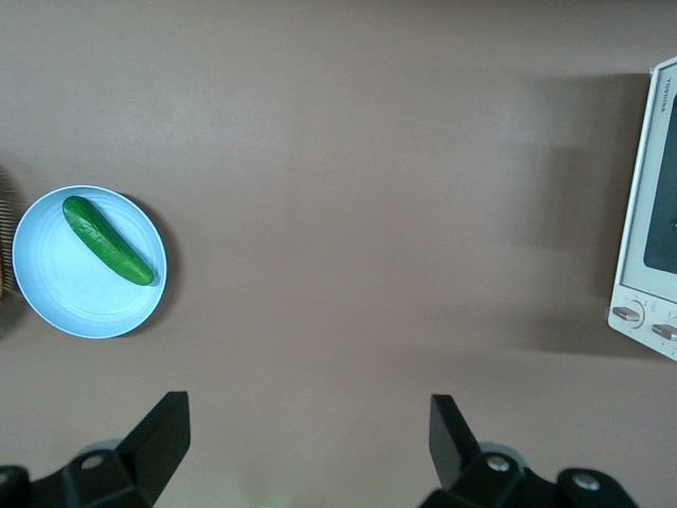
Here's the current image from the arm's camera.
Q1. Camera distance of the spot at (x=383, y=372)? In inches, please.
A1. 25.2 inches

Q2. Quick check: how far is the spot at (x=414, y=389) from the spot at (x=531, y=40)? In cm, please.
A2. 54.3 centimetres

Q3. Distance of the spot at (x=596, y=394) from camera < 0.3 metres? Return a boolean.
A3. False

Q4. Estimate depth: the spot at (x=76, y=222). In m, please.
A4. 0.567 metres

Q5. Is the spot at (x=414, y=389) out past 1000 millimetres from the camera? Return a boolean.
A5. False

